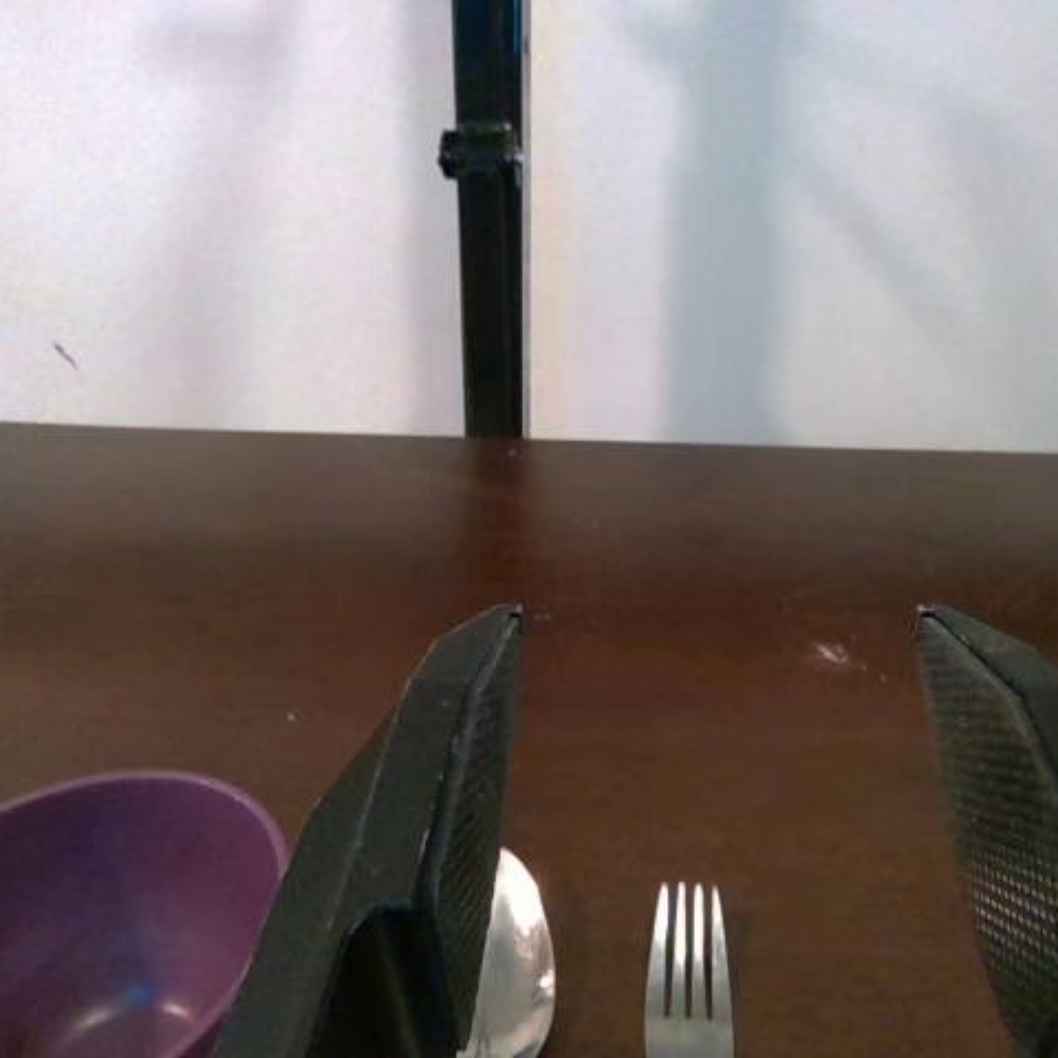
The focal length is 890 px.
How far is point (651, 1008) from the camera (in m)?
0.235
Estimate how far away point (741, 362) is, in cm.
87.9
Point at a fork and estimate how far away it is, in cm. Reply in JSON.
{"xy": [688, 973], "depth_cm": 24.5}
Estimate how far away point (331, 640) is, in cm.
40.3
